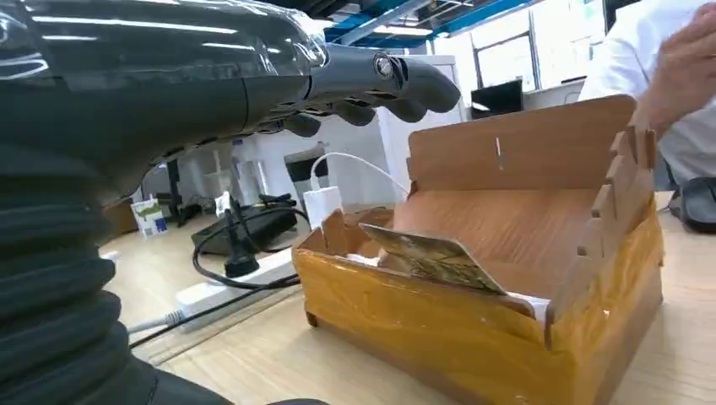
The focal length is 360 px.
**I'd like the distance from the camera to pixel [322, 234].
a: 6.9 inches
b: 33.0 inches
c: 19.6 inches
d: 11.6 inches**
d

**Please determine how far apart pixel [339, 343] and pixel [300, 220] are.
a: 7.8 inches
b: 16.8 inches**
b

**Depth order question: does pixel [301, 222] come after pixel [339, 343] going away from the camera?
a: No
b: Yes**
b

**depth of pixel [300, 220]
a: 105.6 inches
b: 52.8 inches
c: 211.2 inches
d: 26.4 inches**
d

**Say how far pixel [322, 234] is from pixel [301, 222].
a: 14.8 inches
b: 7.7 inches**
a

